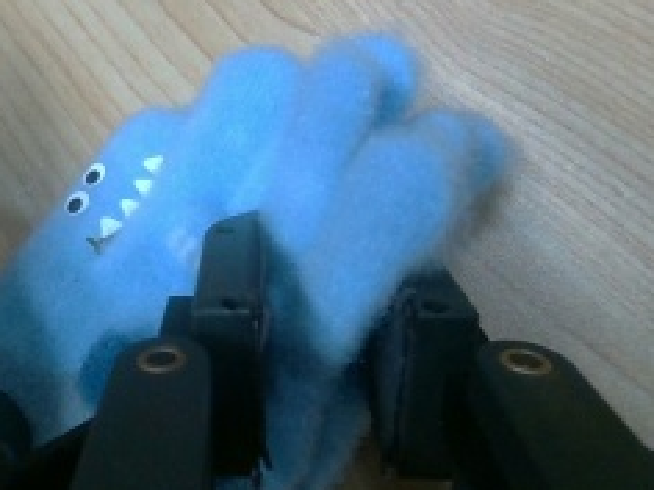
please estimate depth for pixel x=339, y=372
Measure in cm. 8.6
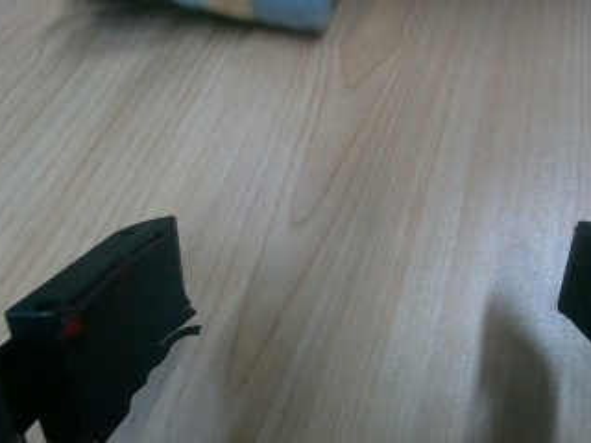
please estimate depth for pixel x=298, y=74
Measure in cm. 15.4
